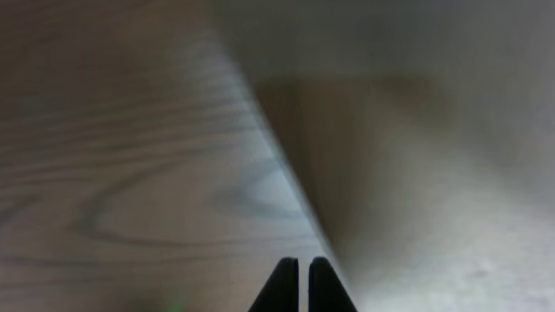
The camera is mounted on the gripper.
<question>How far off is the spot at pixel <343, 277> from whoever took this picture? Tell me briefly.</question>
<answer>Measured from the camera, the spot at pixel <343, 277> is 26.0 centimetres away.</answer>
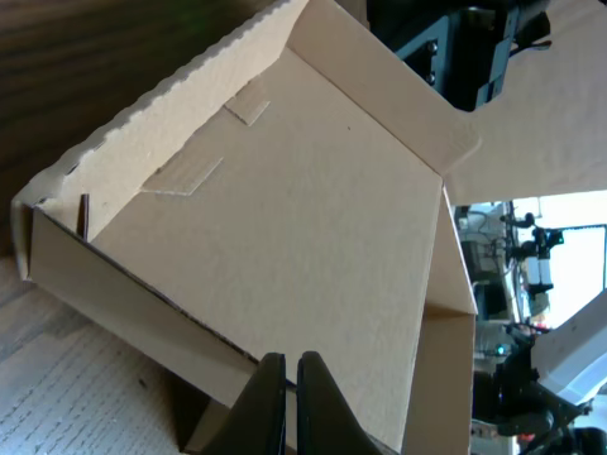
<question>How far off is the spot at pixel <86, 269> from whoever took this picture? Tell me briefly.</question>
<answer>Measured from the camera, the spot at pixel <86, 269> is 11.1 centimetres away.</answer>
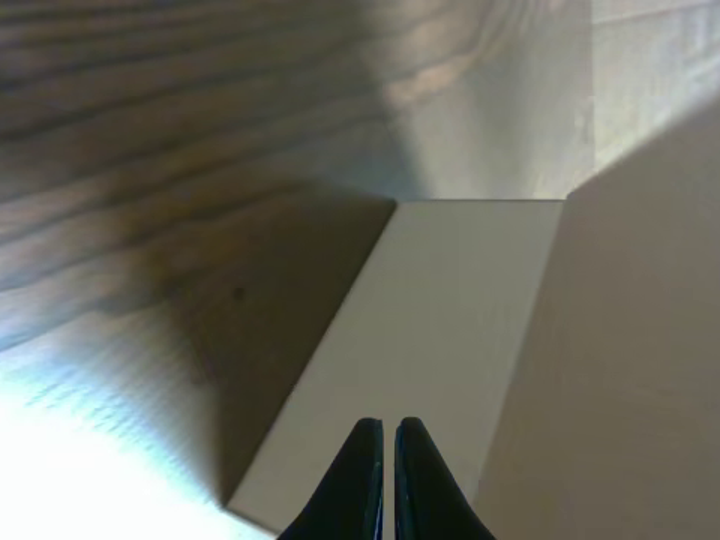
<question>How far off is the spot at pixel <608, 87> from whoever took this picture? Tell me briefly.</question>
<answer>Measured from the camera, the spot at pixel <608, 87> is 77.9 centimetres away.</answer>
